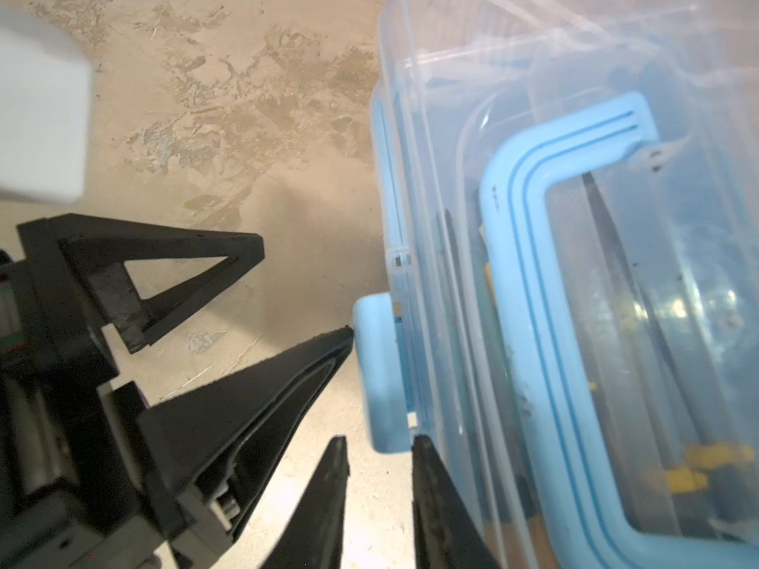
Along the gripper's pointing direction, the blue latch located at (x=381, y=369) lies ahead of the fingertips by 3.5 centimeters.
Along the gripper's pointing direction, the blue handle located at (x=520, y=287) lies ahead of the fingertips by 2.1 centimeters.
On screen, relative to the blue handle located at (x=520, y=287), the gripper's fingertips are lower.
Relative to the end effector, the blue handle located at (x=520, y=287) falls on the right.
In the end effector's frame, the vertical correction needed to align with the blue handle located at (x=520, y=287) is 4.1 centimeters up.
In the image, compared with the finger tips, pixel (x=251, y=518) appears lower.
